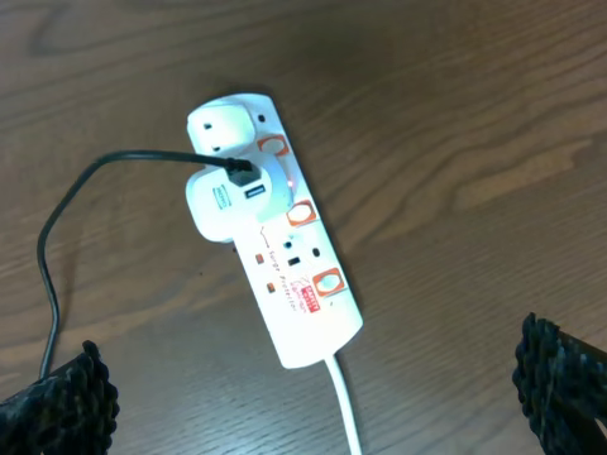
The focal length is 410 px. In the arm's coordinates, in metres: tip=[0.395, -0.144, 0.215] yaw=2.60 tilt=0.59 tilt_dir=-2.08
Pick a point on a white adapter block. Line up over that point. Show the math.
White adapter block: at (220, 201)
Spot straight below the gripper: (307, 321)
Error right in the picture: about -0.057 m
Error up in the picture: about 0.079 m
Picture right, in the arm's axes = (cos(yaw), sin(yaw)) = (cos(2.60), sin(2.60)) = (-0.857, 0.516)
Picture up, in the arm's axes = (-sin(yaw), cos(yaw)) = (-0.516, -0.857)
Move = error right * picture right + error up * picture up = -0.057 * (-0.857, 0.516) + 0.079 * (-0.516, -0.857) = (0.008, -0.097) m
New position = tip + move = (0.395, -0.144) + (0.008, -0.097) = (0.403, -0.241) m
Length of the move = sqrt(0.008^2 + (-0.097)^2) = 0.097 m
Lined up already (within 0.02 m)? 0.097 >= 0.02, so no
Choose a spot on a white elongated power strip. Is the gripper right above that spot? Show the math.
White elongated power strip: at (277, 247)
Spot straight below the gripper: (307, 321)
Error right in the picture: about -0.023 m
Error up in the picture: about 0.053 m
Picture right, in the arm's axes = (cos(yaw), sin(yaw)) = (cos(2.60), sin(2.60)) = (-0.857, 0.516)
Picture up, in the arm's axes = (-sin(yaw), cos(yaw)) = (-0.516, -0.857)
Move = error right * picture right + error up * picture up = -0.023 * (-0.857, 0.516) + 0.053 * (-0.516, -0.857) = (-0.008, -0.057) m
New position = tip + move = (0.395, -0.144) + (-0.008, -0.057) = (0.387, -0.201) m
Length of the move = sqrt((-0.008)^2 + (-0.057)^2) = 0.058 m
Lined up (within 0.02 m)? 0.058 >= 0.02, so no
